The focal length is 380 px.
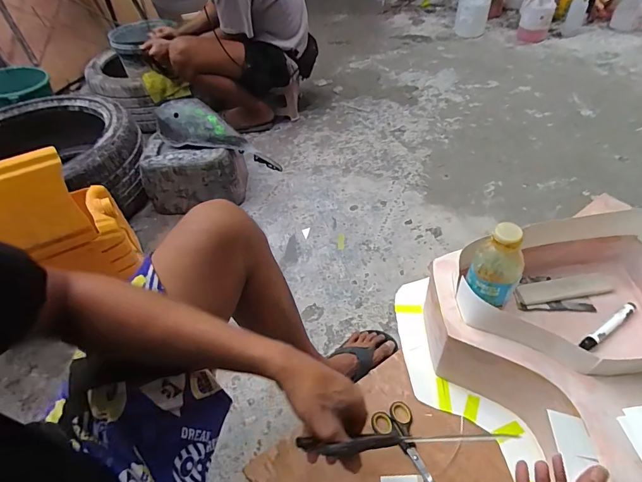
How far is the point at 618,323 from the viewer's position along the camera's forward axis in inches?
23.01

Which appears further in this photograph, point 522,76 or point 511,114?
point 522,76

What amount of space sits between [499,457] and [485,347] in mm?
161

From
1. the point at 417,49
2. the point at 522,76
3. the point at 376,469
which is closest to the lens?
the point at 376,469

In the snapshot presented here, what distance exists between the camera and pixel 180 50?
133.3cm

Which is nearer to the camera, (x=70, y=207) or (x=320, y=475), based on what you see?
(x=320, y=475)

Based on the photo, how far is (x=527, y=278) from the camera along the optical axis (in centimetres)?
65.8

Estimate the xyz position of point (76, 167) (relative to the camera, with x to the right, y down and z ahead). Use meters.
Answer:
(-0.721, -0.215, 1.110)

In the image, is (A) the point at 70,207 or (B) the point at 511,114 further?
(B) the point at 511,114

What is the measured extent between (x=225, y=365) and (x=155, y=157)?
3.298 ft

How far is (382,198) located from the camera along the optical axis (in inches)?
51.02

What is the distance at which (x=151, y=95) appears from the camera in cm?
160.6

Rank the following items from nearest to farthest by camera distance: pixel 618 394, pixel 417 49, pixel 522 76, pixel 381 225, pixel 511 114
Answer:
pixel 618 394 < pixel 381 225 < pixel 511 114 < pixel 522 76 < pixel 417 49

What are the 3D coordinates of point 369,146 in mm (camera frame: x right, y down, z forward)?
(198, -386, 1540)

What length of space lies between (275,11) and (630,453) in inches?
60.40

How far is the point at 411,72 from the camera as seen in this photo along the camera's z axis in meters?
2.001

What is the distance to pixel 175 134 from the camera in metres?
1.222

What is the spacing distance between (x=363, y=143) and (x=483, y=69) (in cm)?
89.0

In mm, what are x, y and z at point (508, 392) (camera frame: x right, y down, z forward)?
(265, 214, 533)

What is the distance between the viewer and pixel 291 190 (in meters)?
1.341

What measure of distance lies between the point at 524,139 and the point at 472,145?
19.8 cm

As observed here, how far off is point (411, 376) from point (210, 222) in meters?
0.399

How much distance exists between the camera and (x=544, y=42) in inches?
89.17
